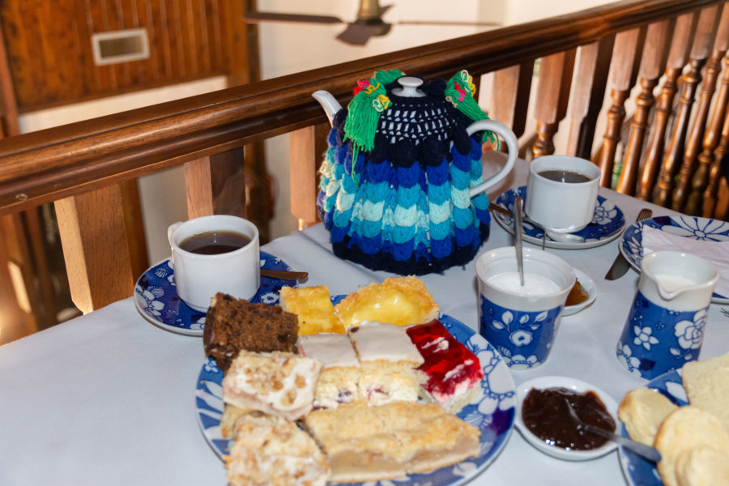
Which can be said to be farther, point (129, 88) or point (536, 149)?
point (129, 88)

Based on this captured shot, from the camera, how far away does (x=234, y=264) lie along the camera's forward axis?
84cm

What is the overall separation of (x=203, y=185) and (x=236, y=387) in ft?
1.93

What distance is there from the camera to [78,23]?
381 centimetres

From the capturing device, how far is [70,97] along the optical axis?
3953mm

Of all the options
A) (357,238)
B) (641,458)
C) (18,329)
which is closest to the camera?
(641,458)

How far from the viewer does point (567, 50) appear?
5.29ft

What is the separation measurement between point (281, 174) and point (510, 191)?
4399mm

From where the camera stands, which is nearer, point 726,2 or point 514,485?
point 514,485

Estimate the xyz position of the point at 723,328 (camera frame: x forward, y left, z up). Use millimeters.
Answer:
(886, -514, -122)

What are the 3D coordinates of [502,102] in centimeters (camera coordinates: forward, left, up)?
(167, -37, 38)

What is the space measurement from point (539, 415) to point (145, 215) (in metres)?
4.52

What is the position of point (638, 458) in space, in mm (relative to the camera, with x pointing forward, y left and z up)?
(622, -275, -216)

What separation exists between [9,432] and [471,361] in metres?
0.53

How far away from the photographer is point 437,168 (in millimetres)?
892

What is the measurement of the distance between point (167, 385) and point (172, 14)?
401 centimetres

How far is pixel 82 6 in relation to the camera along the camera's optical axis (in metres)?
3.79

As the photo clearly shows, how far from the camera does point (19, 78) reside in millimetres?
3707

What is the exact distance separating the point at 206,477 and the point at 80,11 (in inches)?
153

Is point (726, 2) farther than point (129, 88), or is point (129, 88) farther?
point (129, 88)

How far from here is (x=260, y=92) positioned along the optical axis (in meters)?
1.10

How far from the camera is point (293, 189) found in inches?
53.4

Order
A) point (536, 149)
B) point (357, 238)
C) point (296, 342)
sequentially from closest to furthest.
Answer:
point (296, 342)
point (357, 238)
point (536, 149)
